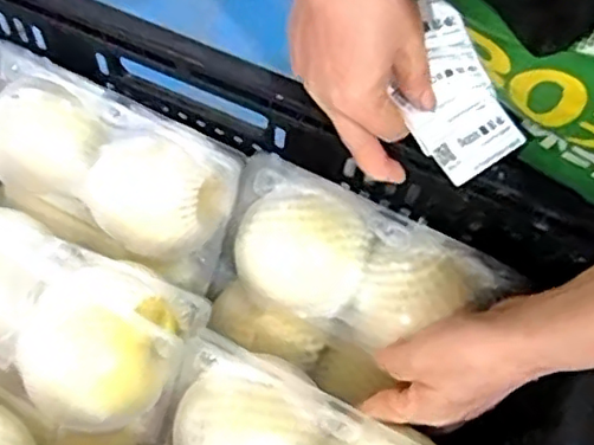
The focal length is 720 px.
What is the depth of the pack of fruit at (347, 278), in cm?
49.0
